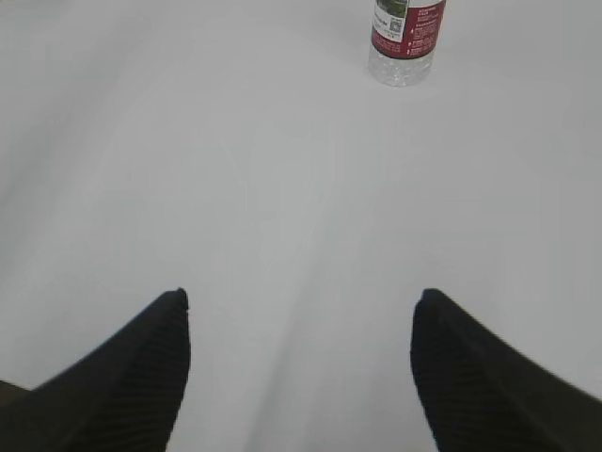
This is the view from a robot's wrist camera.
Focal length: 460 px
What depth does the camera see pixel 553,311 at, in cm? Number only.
33.7
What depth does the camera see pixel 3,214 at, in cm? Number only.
39.5
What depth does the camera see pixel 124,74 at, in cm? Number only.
48.8
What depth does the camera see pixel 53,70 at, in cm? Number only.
49.4
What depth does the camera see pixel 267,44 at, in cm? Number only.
51.2
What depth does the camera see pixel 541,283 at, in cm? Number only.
35.0
